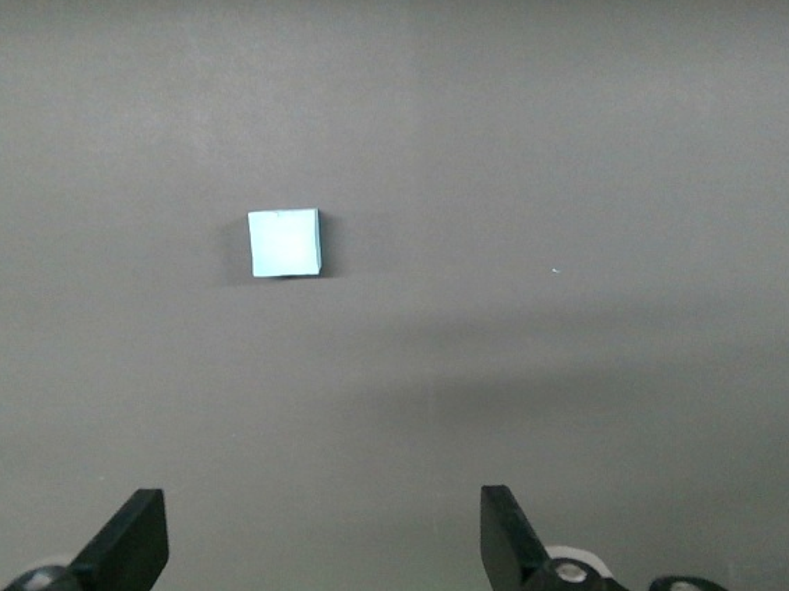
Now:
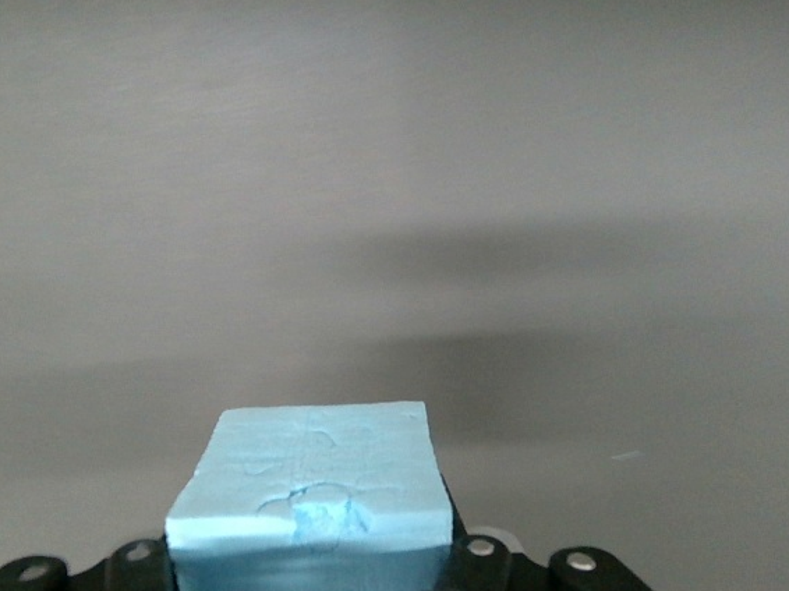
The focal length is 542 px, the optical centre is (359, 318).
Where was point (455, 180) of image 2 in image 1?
[448, 98]
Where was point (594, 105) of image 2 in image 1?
[524, 53]
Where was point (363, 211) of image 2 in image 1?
[396, 117]
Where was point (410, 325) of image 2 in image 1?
[424, 186]
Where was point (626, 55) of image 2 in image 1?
[540, 25]
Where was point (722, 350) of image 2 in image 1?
[611, 199]
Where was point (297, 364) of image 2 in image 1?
[358, 212]
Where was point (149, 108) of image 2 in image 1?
[276, 59]
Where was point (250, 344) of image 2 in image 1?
[330, 200]
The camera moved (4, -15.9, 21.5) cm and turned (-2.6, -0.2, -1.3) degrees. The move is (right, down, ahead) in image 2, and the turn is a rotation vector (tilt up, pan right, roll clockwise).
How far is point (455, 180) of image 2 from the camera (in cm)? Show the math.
In image 1: (448, 98)
Lens distortion: small
Without the rotation = (448, 98) rotated by (2.6, 0.2, 1.3) degrees = (457, 71)
Parallax in y = 71 - 180 = -109 px
Pixels from centre = 71 - 318 = -247 px
Depth = (focal length · move down - pixels from centre · move ahead) / parallax = (542 · (-15.9) - (-247) · 21.5) / (-109) = (-8617.8 - (-5310.5)) / (-109) = -3307.3 / (-109) = 30.3 cm
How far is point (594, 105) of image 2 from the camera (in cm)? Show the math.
In image 1: (524, 53)
Lens distortion: small
Without the rotation = (524, 53) rotated by (2.6, 0.2, 1.3) degrees = (536, 25)
Parallax in y = 25 - 105 = -80 px
Pixels from centre = 25 - 318 = -293 px
Depth = (focal length · move down - pixels from centre · move ahead) / parallax = (542 · (-15.9) - (-293) · 21.5) / (-80) = (-8617.8 - (-6299.5)) / (-80) = -2318.3 / (-80) = 29.0 cm
